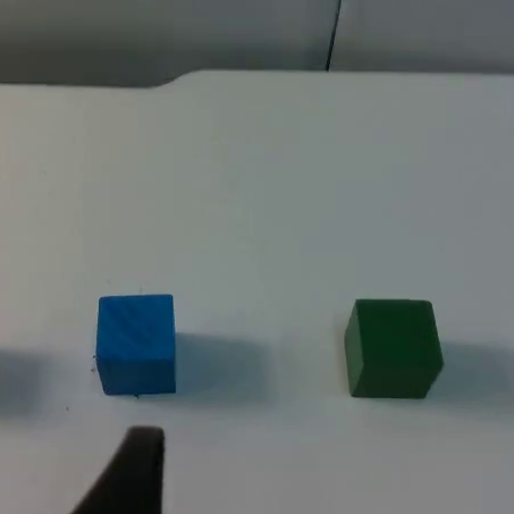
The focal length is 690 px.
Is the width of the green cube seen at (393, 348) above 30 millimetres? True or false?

true

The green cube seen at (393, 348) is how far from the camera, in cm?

43.6 centimetres, roughly.

